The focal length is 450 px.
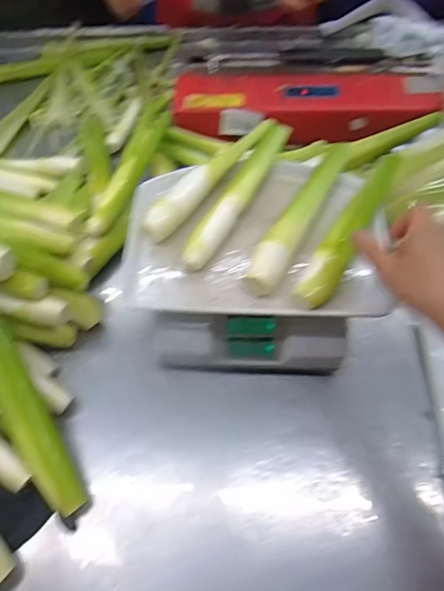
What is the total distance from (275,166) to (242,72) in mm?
294

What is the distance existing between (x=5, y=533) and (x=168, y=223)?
390 millimetres

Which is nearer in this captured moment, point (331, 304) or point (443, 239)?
point (443, 239)

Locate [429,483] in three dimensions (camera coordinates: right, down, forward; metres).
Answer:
(0.237, 0.216, 0.519)

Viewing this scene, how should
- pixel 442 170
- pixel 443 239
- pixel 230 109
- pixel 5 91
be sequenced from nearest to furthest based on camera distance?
pixel 443 239, pixel 442 170, pixel 230 109, pixel 5 91

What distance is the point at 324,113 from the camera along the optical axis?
0.745m

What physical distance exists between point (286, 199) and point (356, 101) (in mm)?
284

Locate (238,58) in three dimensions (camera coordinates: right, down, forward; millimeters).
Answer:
(26, -397, 782)

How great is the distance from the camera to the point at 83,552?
0.474 meters

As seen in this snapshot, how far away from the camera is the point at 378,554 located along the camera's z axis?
19.07 inches

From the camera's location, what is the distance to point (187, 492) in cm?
50.2

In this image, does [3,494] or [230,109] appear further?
[230,109]

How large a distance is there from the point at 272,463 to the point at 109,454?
19.6 centimetres

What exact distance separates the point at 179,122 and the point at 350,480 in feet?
1.966

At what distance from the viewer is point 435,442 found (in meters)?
0.536

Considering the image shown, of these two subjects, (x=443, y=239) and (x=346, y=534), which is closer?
(x=443, y=239)

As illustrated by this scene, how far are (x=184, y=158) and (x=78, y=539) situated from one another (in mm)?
583

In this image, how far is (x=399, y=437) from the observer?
1.786ft

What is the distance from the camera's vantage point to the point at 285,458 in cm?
53.0

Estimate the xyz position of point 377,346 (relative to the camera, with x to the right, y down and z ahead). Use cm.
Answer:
(19.2, 6.4, 56.9)

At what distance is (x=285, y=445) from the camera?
0.538 metres

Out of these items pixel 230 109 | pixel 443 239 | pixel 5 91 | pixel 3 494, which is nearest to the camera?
pixel 443 239

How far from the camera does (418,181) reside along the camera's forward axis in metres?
0.633
